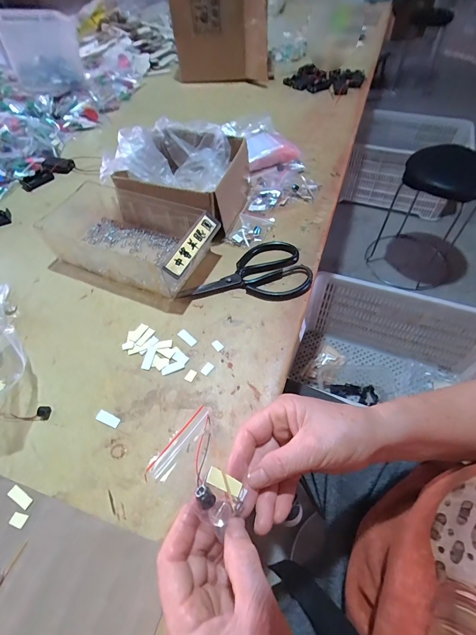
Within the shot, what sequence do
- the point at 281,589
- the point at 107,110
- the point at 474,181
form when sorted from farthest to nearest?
the point at 474,181 → the point at 107,110 → the point at 281,589

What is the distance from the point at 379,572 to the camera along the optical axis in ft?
1.065

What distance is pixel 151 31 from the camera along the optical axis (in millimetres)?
1037

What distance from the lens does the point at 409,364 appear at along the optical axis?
3.776 ft

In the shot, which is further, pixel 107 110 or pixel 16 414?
pixel 107 110

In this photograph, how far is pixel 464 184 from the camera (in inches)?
39.99

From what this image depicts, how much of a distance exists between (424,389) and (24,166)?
132.1cm

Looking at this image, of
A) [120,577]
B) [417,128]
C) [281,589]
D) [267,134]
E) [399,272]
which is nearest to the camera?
[120,577]

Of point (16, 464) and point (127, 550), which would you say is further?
point (16, 464)

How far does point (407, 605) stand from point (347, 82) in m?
1.025

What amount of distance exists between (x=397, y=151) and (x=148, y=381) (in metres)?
1.671

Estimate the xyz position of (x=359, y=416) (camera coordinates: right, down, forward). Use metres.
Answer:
(0.099, 0.081, 0.256)

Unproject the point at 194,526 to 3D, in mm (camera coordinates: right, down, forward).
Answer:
(-31, 147, 221)

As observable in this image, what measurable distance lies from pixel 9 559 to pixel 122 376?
0.184m

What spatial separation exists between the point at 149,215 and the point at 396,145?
1.845 meters

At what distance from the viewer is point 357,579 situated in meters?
0.346

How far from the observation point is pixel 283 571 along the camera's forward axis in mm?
451

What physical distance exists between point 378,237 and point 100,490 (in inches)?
64.31

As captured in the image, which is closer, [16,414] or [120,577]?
[120,577]

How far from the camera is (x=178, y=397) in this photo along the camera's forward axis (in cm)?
35.6

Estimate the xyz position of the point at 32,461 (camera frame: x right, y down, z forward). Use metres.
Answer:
(-0.214, 0.149, 0.327)

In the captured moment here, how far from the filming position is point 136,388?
36.6 centimetres

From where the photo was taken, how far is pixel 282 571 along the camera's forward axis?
0.452 m
